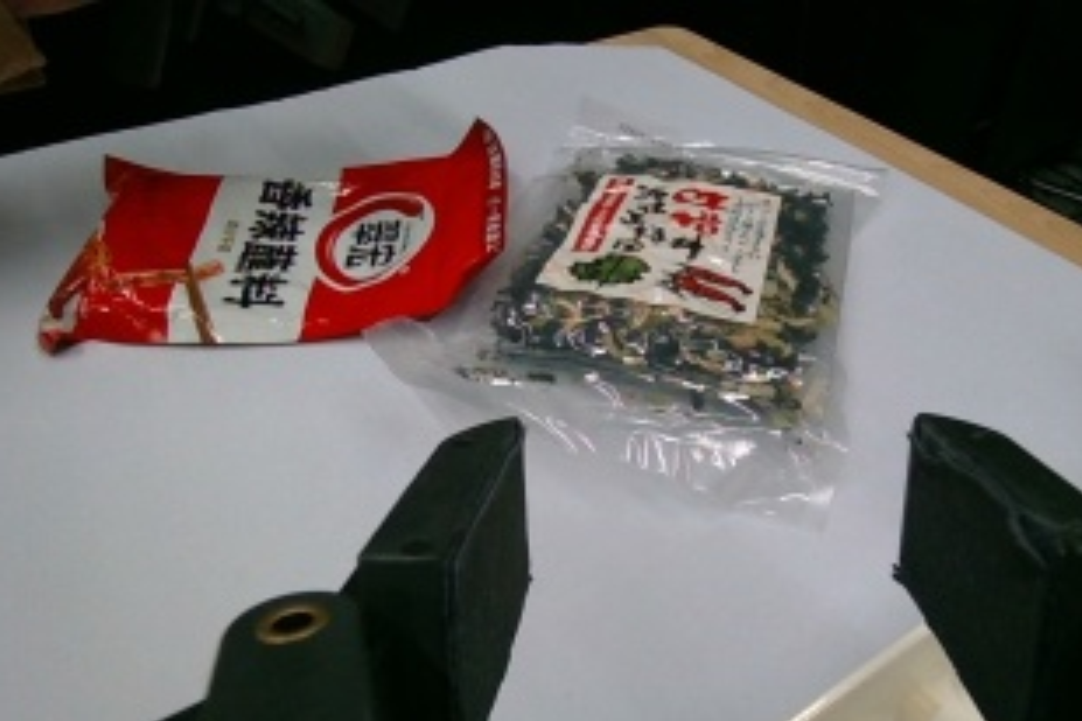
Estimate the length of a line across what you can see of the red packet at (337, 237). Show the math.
Physical size ≈ 20.1 cm
Endpoints: (74, 263), (503, 222)
Size in the image = √((503 − 74)² + (263 − 222)²) = 431 px
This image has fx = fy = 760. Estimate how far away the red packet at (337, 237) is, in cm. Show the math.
Depth = focal length × physical size / size in the image = 760 × 20.1 / 431 = 35.4 cm
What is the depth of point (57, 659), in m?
0.240
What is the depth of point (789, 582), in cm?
26.7
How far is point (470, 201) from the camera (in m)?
0.403
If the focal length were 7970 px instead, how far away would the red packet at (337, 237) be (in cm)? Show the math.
Depth = focal length × physical size / size in the image = 7970 × 20.1 / 431 = 371.7 cm
